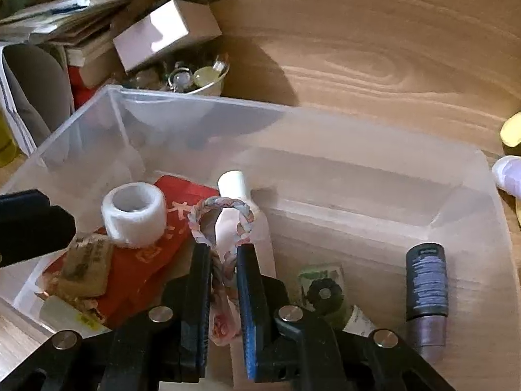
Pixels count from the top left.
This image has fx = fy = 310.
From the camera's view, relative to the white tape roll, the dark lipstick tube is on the right.
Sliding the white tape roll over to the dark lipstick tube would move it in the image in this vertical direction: down.
